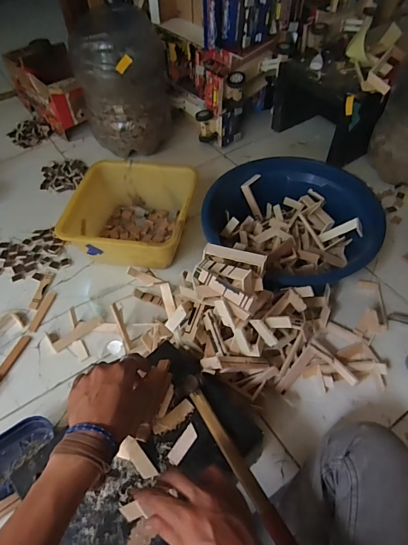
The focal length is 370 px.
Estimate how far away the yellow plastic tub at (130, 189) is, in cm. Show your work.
Endpoints: (60, 216), (187, 216)
True span ≈ 30.3 cm
Apparent span = 187 - 60 = 127 px
Depth = focal length * true span / apparent span = 370 * 30.3 / 127 = 88.3 cm
